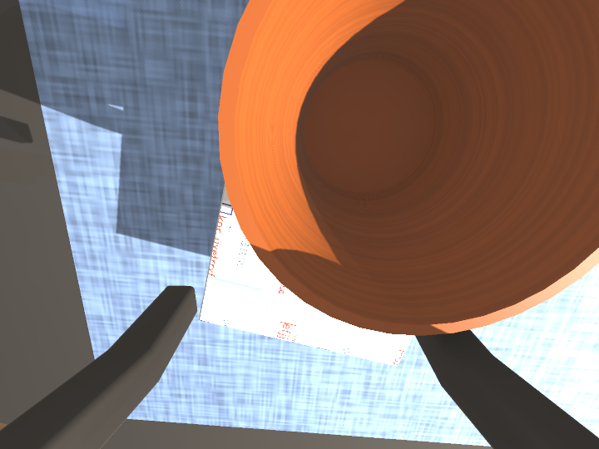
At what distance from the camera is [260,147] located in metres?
0.07

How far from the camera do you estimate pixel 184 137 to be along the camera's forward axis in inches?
8.17

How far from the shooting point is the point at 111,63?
192mm

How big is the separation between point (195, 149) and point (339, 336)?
0.525 feet

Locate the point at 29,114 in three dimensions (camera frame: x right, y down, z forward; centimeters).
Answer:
(-19.0, -7.8, 20.4)

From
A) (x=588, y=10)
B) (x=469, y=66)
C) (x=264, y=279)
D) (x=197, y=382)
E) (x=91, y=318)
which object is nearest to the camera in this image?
(x=588, y=10)

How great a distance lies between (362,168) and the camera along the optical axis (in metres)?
0.13

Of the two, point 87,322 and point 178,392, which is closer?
point 87,322

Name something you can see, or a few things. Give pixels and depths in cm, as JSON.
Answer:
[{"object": "cup", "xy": [416, 155], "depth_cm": 12.5}]

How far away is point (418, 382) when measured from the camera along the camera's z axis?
286mm

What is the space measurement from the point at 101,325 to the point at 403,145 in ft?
0.98

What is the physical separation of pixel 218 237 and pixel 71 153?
15.6 cm

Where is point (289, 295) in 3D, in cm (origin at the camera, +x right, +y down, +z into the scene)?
(-0.5, 3.8, 15.6)

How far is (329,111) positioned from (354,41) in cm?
3.0

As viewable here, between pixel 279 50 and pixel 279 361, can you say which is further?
pixel 279 361

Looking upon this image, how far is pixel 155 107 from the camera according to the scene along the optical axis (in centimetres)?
20.1

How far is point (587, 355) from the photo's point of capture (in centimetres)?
27.1

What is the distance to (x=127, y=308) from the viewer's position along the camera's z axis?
0.855 feet
